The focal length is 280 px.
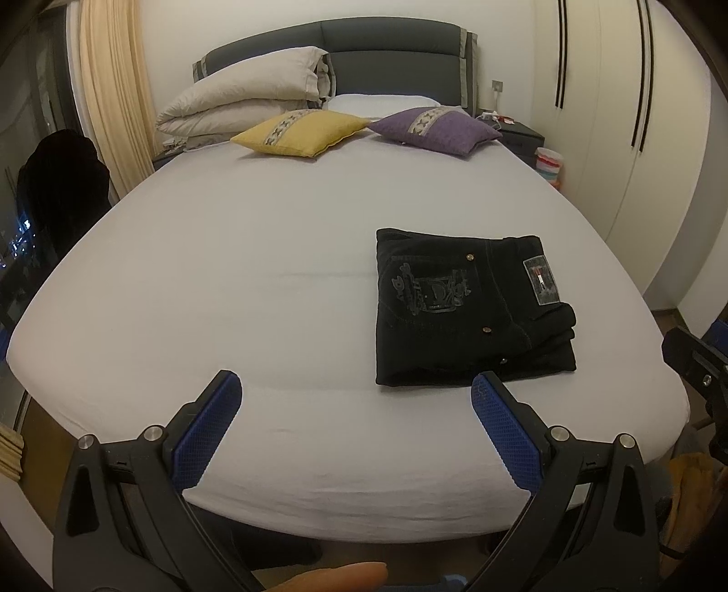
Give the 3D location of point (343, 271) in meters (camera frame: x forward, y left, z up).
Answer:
(0.444, 0.027, 0.043)

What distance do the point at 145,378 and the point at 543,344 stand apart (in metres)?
0.543

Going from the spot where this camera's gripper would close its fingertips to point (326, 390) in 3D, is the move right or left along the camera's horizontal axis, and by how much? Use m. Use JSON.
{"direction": "left", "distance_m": 0.037}

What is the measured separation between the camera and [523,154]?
1545mm

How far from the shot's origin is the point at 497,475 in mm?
217

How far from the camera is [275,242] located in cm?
52.0

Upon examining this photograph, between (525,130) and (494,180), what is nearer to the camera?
(494,180)

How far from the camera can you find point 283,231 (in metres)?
0.547

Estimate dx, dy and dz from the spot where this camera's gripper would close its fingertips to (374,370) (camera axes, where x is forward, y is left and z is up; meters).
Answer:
(0.187, -0.017, -0.048)

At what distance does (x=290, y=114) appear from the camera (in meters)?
0.959

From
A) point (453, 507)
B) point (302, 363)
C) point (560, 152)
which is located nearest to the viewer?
point (453, 507)

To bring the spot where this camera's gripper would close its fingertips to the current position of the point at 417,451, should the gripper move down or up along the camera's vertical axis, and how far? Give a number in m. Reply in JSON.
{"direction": "down", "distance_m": 0.118}

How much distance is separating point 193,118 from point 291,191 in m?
1.224

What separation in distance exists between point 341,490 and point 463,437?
135mm

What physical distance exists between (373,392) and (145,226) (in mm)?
857

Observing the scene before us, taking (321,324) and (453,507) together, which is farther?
(321,324)

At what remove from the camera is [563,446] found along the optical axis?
61 mm

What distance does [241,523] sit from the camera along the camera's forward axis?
20.1 centimetres

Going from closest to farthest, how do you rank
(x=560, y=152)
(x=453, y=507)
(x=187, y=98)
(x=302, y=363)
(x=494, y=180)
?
(x=453, y=507), (x=302, y=363), (x=494, y=180), (x=187, y=98), (x=560, y=152)

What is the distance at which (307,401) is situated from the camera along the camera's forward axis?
0.962 feet

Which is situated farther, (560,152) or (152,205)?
(560,152)

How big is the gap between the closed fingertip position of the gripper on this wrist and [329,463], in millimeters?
173

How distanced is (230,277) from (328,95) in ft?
5.621

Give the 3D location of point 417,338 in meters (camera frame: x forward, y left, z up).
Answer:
(0.310, -0.065, -0.045)

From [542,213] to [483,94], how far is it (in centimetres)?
178.4

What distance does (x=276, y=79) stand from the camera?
1114 millimetres

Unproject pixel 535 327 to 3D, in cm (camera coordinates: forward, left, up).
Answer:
(29.8, -21.8, -3.5)
